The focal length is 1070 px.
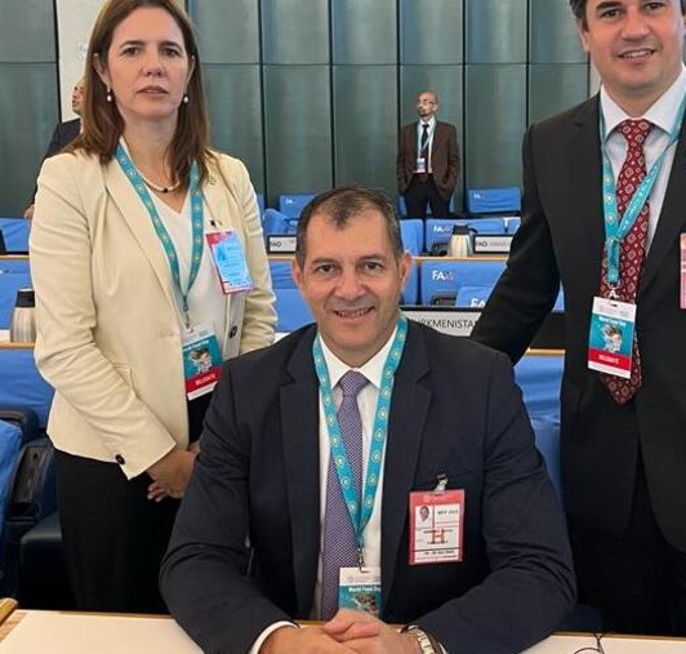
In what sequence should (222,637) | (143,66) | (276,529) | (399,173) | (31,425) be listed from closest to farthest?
1. (222,637)
2. (276,529)
3. (143,66)
4. (31,425)
5. (399,173)

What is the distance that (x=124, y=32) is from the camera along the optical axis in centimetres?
224

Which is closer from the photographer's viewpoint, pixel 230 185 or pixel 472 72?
pixel 230 185

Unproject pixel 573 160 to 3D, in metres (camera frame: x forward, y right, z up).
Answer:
(2.02, 0.43, 0.31)

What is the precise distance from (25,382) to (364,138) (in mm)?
9120

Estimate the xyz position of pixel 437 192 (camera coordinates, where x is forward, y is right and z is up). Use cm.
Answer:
(1134, 100, 141)

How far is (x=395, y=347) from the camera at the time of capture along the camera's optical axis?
74.0 inches

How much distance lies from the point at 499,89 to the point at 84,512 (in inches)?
423

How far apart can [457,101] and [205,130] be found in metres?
10.2

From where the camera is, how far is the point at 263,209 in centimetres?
1151

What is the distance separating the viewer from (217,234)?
2.32 m

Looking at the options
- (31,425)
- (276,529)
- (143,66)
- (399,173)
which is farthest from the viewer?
(399,173)

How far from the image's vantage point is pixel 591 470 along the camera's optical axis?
2.01 metres

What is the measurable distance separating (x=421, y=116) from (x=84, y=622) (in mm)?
10134

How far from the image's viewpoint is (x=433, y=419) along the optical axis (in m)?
1.82

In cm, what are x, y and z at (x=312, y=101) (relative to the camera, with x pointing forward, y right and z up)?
(1208, -34, 251)

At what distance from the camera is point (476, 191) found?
40.4ft

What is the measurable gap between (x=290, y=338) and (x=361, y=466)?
288 millimetres

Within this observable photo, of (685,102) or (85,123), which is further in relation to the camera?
(85,123)

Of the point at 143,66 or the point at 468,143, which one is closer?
the point at 143,66

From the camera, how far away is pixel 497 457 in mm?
1825

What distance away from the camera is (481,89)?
1227 cm

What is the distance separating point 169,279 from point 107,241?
149 mm
